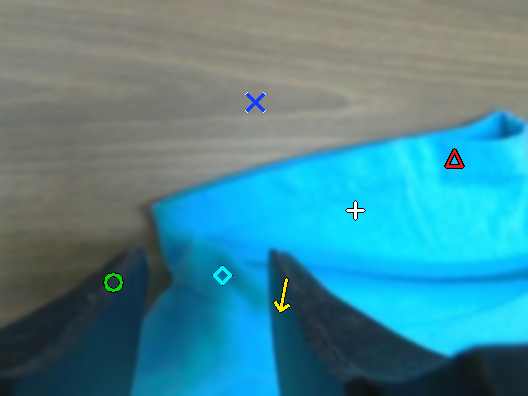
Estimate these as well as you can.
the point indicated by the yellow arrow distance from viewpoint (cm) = 11.6
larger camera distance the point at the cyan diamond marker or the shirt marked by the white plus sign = shirt marked by the white plus sign
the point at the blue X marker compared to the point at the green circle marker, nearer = point at the green circle marker
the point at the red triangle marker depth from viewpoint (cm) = 22.3
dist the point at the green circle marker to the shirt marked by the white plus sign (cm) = 11.7
